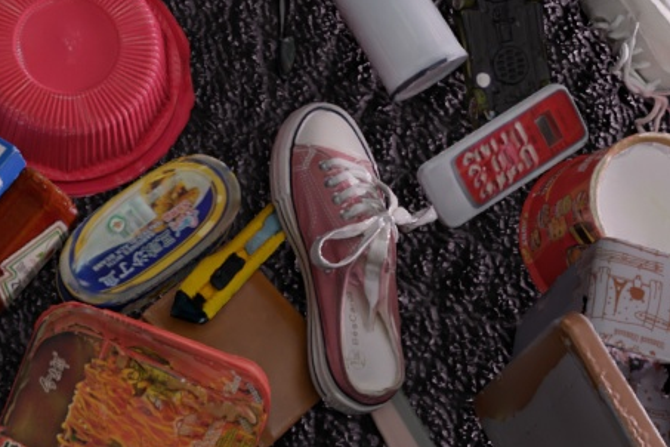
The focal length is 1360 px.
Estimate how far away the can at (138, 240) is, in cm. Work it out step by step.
Opposite edges: (68, 296), (229, 167)
True span ≈ 14.8 cm
Apparent span = sqrt((229 - 68)^2 + (296 - 167)^2) = 206 px
Distance from the camera = focal length * true span / apparent span = 1360 * 14.8 / 206 = 97.7 cm
